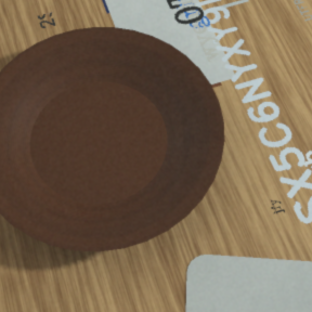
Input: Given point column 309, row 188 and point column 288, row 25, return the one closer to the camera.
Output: point column 309, row 188
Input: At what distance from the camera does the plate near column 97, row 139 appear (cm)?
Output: 40 cm
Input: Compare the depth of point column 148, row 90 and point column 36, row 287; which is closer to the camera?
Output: point column 36, row 287
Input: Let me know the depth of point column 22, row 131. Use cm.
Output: 40 cm
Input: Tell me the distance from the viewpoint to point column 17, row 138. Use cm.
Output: 40 cm
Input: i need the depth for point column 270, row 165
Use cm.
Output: 40 cm
